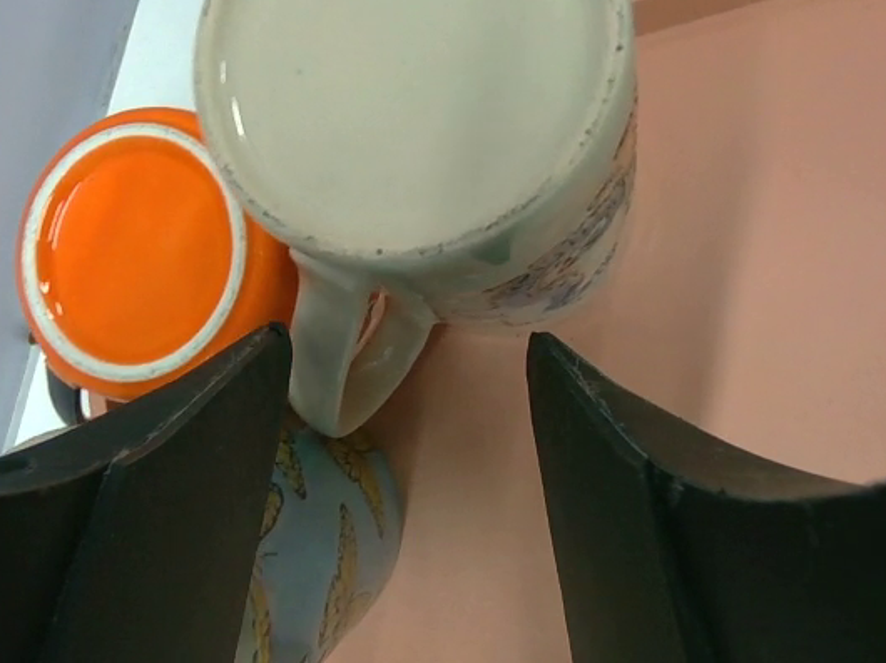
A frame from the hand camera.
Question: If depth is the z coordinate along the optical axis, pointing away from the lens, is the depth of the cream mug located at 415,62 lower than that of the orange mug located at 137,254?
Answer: Yes.

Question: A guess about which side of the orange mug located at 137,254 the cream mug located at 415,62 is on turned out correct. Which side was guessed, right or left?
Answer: Right.

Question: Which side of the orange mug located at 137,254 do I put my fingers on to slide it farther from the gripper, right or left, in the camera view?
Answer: Right.

